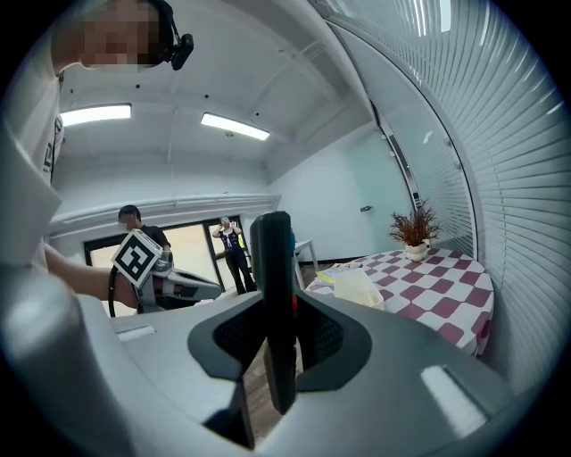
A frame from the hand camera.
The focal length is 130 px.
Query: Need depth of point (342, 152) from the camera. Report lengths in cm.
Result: 242.4 cm
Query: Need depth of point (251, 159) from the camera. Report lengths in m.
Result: 3.645 m
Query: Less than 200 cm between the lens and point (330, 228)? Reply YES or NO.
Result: NO
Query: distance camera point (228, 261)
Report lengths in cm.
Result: 234.3 cm
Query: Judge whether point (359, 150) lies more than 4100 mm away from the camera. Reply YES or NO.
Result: NO
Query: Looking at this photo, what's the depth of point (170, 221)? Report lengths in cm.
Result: 216.1 cm
